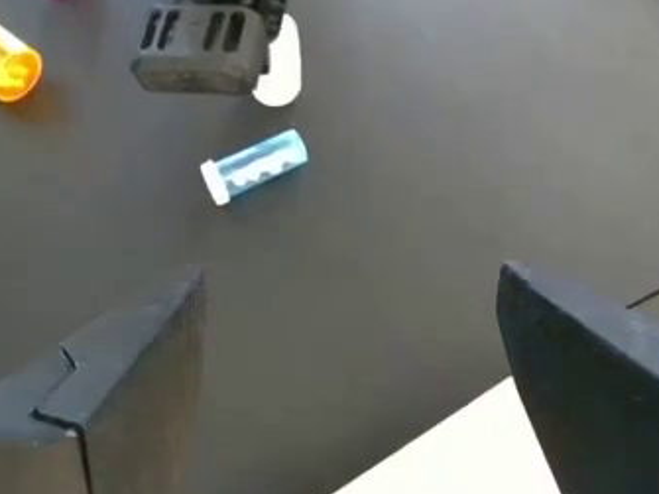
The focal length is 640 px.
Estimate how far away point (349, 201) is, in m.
0.393
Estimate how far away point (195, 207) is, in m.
0.396
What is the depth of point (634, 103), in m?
0.417
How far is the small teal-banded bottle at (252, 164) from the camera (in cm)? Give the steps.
Actual span ≈ 6.4 cm
Edge pixels: (207, 187), (302, 140)
Apparent span = √((302 - 207)² + (187 - 140)²) = 106 px
Depth = focal length · actual span / apparent span = 640 · 6.4 / 106 = 38.6 cm
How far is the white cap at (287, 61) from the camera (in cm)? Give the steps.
Actual span ≈ 5.4 cm
Edge pixels: (271, 107), (298, 31)
Apparent span = √((298 - 271)² + (107 - 31)²) = 81 px
Depth = focal length · actual span / apparent span = 640 · 5.4 / 81 = 42.7 cm
